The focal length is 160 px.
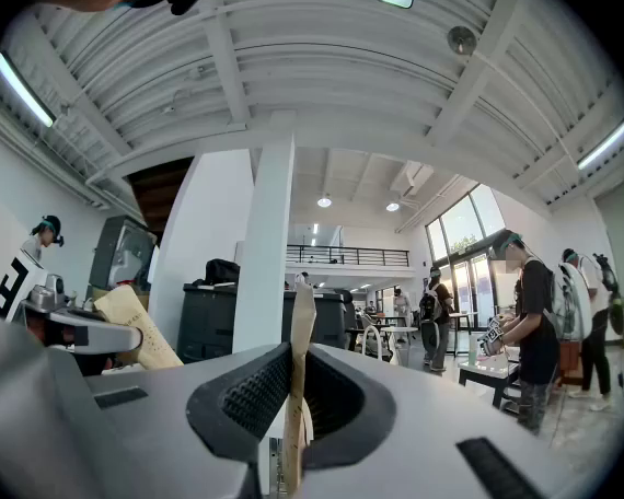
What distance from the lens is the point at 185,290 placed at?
3.331 ft

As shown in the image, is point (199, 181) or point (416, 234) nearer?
point (199, 181)

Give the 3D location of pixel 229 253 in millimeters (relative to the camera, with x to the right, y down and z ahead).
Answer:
(-1198, 46, 2238)

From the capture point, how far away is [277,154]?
3.627 ft

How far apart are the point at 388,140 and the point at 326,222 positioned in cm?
533.5

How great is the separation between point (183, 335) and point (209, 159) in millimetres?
1777

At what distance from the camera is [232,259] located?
235.1cm

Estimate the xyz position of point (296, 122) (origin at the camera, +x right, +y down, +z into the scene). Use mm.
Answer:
(-129, -1204, 1361)

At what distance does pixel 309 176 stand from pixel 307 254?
9.919 ft

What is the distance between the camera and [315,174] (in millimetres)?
5488

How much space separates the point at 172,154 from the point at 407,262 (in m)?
8.05

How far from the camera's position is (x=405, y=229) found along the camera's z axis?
6.97 meters

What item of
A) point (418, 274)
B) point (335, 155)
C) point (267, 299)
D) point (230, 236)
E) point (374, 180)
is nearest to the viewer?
point (267, 299)

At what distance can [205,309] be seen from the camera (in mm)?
992

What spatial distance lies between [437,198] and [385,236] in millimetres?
2596

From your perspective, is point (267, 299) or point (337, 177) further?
point (337, 177)

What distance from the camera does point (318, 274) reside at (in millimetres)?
6398

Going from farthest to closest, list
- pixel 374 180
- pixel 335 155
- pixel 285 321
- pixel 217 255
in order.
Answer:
pixel 374 180, pixel 335 155, pixel 217 255, pixel 285 321

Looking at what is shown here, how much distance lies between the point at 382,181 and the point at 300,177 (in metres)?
2.90

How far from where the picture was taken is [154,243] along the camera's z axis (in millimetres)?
1620

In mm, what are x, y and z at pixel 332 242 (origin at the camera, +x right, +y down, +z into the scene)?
(871, -306, 7117)

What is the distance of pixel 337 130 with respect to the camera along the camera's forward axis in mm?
1409
